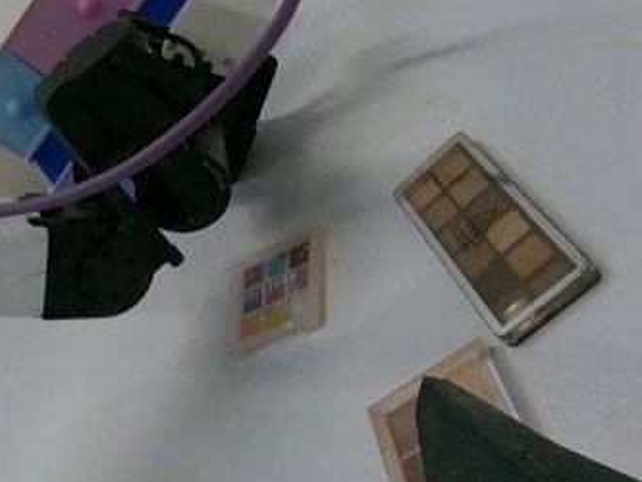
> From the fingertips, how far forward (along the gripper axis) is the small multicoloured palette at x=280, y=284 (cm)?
23.8 cm from the fingertips.
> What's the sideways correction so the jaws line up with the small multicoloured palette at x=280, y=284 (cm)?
That's 3.8 cm right.
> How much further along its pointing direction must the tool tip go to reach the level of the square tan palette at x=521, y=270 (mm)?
158 mm from the fingertips.
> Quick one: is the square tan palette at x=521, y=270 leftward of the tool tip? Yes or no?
No
